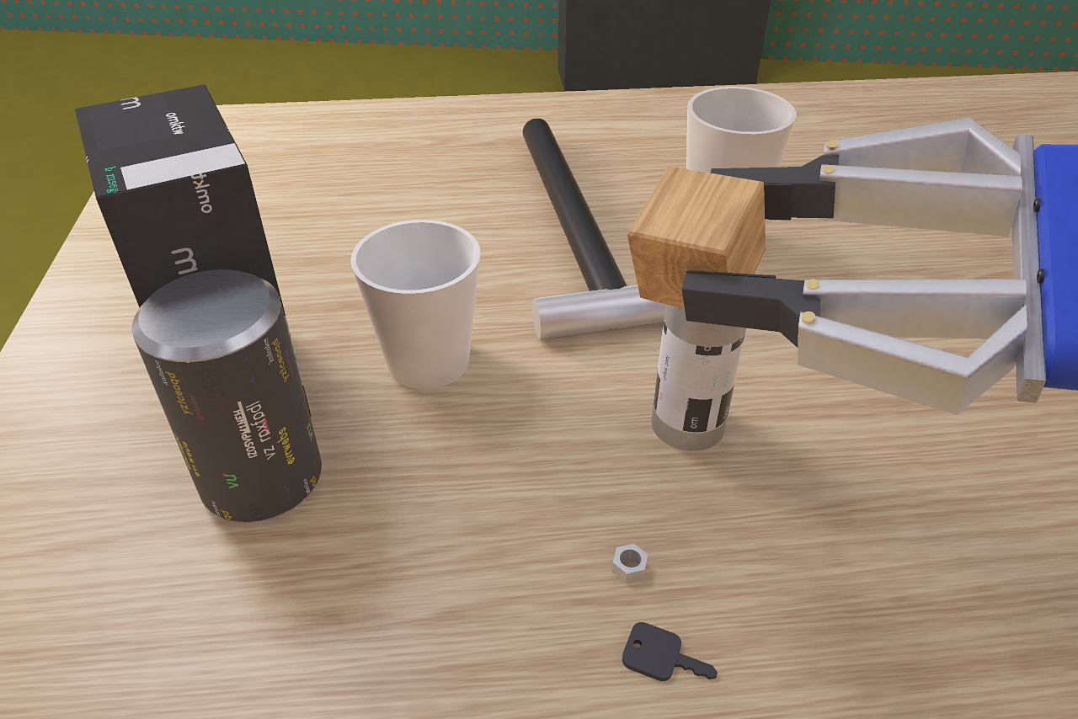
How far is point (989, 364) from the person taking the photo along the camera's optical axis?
271 millimetres

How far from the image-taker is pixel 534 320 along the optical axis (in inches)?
22.21

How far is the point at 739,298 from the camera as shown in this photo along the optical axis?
311 millimetres

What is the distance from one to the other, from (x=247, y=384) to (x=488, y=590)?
15.3 cm

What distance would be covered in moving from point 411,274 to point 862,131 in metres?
0.482

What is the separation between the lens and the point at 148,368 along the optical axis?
382mm

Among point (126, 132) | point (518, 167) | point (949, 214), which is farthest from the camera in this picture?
point (518, 167)

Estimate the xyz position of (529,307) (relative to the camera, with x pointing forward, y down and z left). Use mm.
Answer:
(585, -36, 7)

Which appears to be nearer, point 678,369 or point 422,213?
point 678,369

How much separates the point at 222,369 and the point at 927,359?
11.19 inches

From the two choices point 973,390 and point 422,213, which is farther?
point 422,213

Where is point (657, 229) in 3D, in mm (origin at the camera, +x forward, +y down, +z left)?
(325, -50, -45)

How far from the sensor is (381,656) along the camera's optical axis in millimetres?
390

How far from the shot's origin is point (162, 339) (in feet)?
1.216

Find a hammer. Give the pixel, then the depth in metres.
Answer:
(588, 252), 0.594 metres

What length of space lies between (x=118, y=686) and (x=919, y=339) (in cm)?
50.3

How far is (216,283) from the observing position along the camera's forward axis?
0.402 meters

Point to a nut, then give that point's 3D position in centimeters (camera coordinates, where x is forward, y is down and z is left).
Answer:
(630, 555), at (42.8, 9.9, -4.6)

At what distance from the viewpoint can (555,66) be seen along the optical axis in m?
2.896
